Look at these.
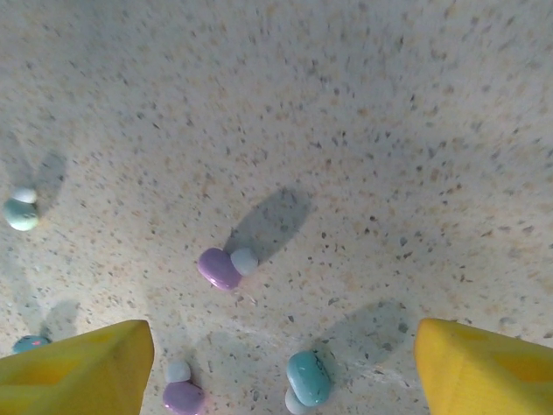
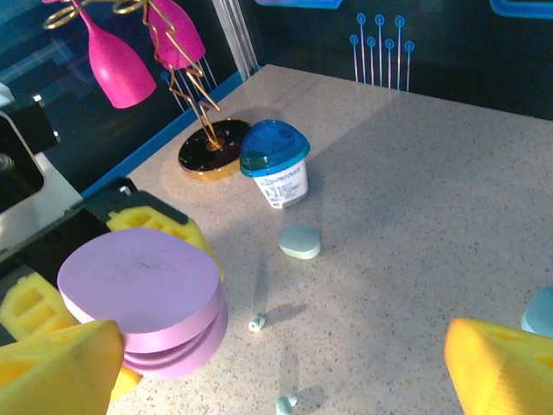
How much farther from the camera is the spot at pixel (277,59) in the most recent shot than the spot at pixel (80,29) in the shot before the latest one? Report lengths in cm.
62.7 centimetres
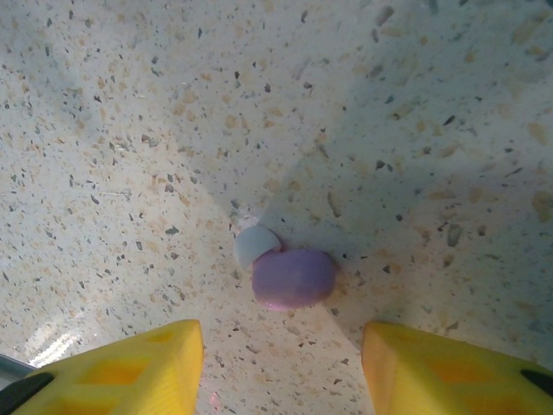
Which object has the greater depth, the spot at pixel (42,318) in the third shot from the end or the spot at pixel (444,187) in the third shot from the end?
The spot at pixel (42,318) in the third shot from the end
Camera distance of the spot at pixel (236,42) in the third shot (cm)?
Around 7.8 centimetres
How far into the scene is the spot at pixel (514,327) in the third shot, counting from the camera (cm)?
Around 7.4 centimetres
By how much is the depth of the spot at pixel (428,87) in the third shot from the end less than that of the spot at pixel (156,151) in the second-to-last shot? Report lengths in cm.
62.2 centimetres
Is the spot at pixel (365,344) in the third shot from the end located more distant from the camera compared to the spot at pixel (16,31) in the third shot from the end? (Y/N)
N
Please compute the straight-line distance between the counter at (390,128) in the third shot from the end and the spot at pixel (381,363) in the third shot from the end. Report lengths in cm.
Around 9.3 centimetres
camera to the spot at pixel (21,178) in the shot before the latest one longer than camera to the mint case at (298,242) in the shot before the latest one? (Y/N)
N
